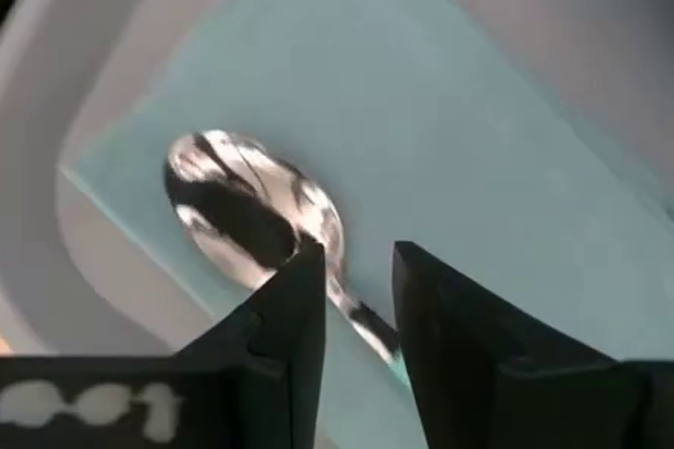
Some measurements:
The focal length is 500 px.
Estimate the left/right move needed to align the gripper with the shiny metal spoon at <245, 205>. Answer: Around 3.4 centimetres left.
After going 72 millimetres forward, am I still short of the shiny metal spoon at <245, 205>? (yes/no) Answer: no
